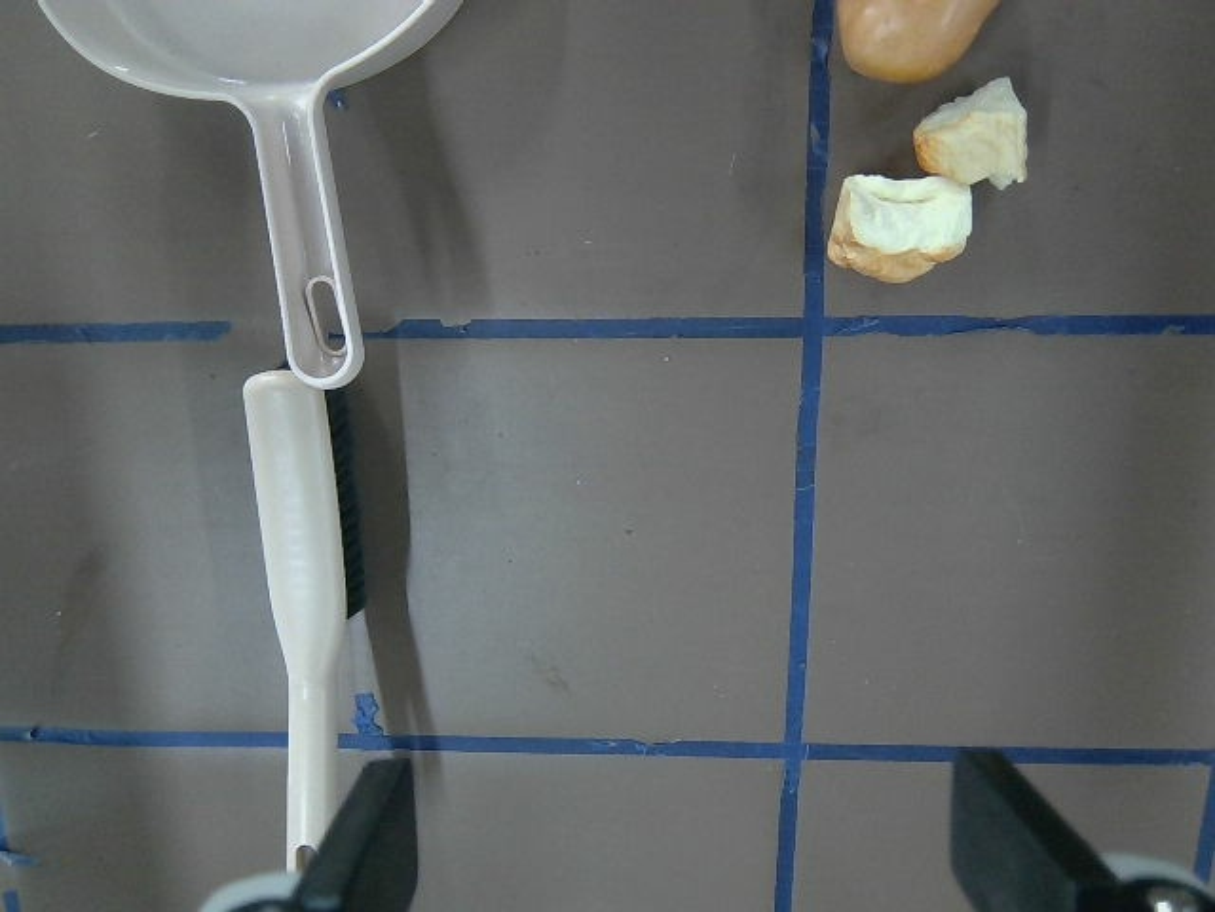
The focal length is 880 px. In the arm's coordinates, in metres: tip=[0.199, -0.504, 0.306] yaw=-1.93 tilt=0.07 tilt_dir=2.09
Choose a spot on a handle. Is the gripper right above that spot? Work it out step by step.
Handle: at (289, 124)
Where the gripper would land: (665, 473)
Gap right in the image ≈ -0.153 m
Gap up in the image ≈ 0.166 m
Image right, in the arm's axes = (cos(yaw), sin(yaw)) = (cos(-1.93), sin(-1.93)) = (-0.352, -0.936)
Image up, in the arm's axes = (-sin(yaw), cos(yaw)) = (0.936, -0.352)
Move = gap right × image right + gap up × image up = -0.153 × (-0.352, -0.936) + 0.166 × (0.936, -0.352) = (0.209, 0.085) m
Target = tip + move = (0.199, -0.504) + (0.209, 0.085) = (0.408, -0.419) m
Length of the move = √(0.209² + 0.085²) = 0.226 m
Lined up (within 0.02 m)? 0.226 ≥ 0.02, so no
